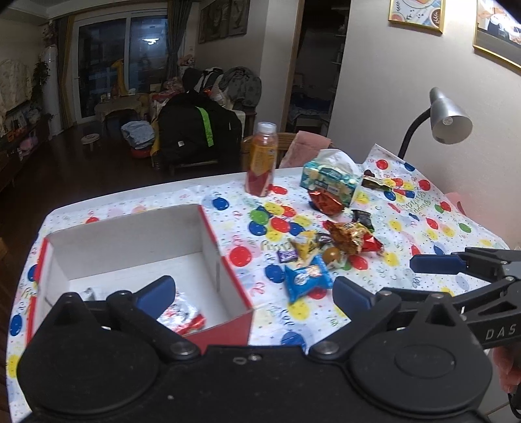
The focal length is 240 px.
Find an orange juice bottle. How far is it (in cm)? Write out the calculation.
Location: (262, 158)
Edge pixels: (250, 157), (276, 161)
Size in pixels = √((276 − 250)² + (161 − 157)²) = 26 px
Real size ≈ 6.3 cm
Distance from the camera = focal length × real size / size in pixels = 240 × 6.3 / 26 = 58.2 cm
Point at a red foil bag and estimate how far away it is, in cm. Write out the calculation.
Location: (325, 202)
Edge pixels: (310, 191), (338, 214)
Size in pixels = √((338 − 310)² + (214 − 191)²) = 36 px
Real size ≈ 8.9 cm
Distance from the camera = focal length × real size / size in pixels = 240 × 8.9 / 36 = 59.3 cm
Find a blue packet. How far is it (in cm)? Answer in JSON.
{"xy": [306, 276], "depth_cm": 38.2}
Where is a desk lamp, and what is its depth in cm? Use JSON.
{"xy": [449, 117], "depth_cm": 44.9}
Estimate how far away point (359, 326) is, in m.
0.069
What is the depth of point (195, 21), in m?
3.236
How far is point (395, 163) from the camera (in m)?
0.767
